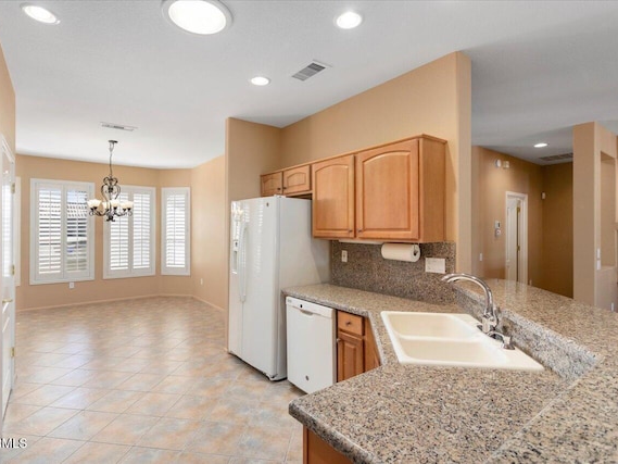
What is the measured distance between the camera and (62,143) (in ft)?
16.8

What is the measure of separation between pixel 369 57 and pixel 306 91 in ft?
2.70

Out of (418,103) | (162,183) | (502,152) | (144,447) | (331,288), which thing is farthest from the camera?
(162,183)

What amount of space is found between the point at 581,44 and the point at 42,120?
5345 millimetres

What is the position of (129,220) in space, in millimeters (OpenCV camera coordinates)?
(-3653, -243, 6811)

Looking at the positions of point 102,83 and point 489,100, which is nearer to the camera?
point 102,83

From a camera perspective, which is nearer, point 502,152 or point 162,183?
point 502,152

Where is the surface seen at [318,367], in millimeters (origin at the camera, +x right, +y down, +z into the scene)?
(78, 1126, 2829)

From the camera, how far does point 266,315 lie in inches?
129

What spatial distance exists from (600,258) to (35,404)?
6.12 m

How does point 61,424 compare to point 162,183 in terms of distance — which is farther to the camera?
point 162,183

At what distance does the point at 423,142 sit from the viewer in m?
2.43

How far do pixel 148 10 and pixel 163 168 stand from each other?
5.62 meters

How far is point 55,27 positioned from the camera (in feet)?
7.08

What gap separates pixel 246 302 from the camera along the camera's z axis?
3563 mm

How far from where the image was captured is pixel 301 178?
3.51m

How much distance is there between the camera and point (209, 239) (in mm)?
6604

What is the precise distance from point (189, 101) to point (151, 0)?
160cm

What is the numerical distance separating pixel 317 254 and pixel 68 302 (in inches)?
212

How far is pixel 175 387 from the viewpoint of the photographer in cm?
310

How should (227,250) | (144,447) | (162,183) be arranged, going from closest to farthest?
(144,447), (227,250), (162,183)

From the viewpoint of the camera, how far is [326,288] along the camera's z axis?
331 centimetres

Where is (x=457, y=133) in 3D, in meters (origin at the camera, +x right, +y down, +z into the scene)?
(1.08, -0.72, 2.53)
